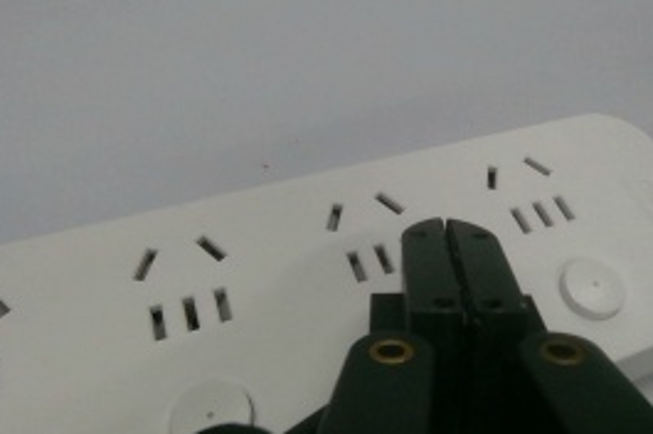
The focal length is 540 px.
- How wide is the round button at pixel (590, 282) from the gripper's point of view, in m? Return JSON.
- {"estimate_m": 0.014}
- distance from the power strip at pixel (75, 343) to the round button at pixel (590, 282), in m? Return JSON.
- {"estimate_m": 0.107}
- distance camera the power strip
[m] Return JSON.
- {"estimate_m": 0.102}
